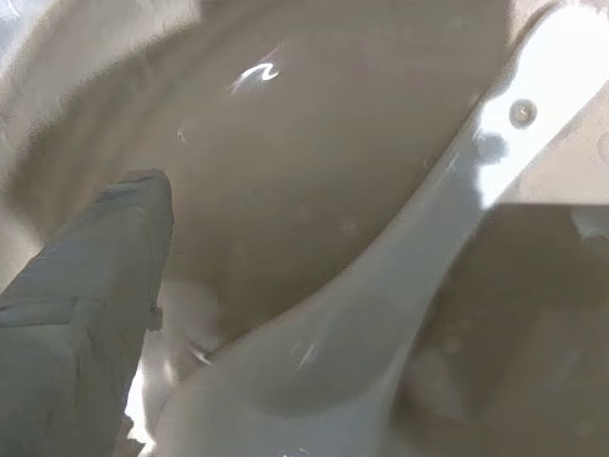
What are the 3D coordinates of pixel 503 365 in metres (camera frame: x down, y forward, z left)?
(0.032, 0.160, -0.047)

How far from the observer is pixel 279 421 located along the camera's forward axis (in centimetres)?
14.7

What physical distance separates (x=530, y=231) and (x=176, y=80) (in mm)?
87

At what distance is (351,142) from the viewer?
0.157 metres

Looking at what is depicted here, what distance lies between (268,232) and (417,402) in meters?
0.053

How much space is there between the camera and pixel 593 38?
146 millimetres

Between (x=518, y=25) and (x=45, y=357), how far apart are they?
0.389 ft

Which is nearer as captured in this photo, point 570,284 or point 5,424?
point 5,424

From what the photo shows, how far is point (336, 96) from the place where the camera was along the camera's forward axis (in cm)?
15.6

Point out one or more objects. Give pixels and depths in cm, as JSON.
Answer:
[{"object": "spoon", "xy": [356, 293], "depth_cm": 14.6}]

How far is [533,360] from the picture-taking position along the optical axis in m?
0.159

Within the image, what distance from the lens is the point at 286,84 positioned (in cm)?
15.7

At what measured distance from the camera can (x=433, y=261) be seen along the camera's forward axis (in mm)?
147

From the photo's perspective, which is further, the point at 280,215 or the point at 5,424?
the point at 280,215

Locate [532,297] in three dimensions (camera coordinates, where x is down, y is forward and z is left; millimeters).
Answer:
(16, 158, -53)

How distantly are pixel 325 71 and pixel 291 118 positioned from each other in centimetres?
1.3

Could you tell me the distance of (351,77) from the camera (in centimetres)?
15.6
